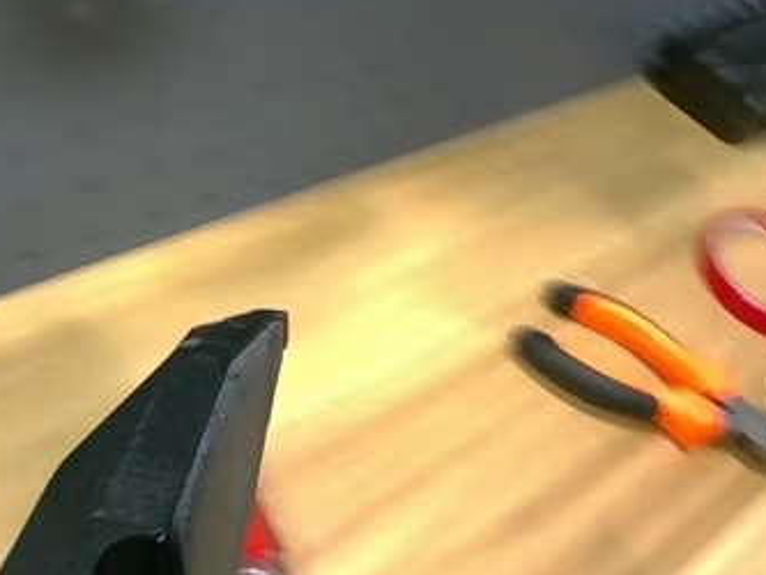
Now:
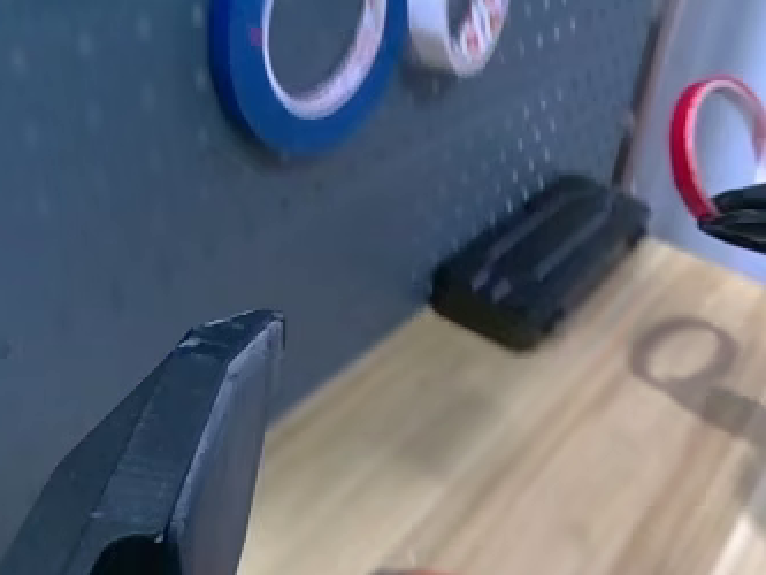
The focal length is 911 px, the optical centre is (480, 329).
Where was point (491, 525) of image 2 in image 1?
[673, 276]
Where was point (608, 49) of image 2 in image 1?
out of view
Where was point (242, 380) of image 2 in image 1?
on the gripper
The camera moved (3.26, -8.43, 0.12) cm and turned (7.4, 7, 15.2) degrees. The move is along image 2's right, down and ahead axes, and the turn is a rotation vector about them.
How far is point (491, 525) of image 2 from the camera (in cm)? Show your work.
In image 1: (673, 276)
Lens distortion: small
Without the rotation = (673, 276) rotated by (-7.4, -7, -15.2) degrees = (555, 359)
Disparity in y = 359 - 525 = -166 px
Pixels from centre = 359 - 329 = 30 px
Depth = (focal length * move down - pixels from centre * move ahead) / disparity = (911 * (-8.43) - 30 * 0.12) / (-166) = (-7679.73 - 3.6) / (-166) = -7683.33 / (-166) = 46.3 cm
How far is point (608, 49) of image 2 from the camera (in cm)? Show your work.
In image 1: out of view, so can't triangulate
Estimated depth ≈ 63.6 cm
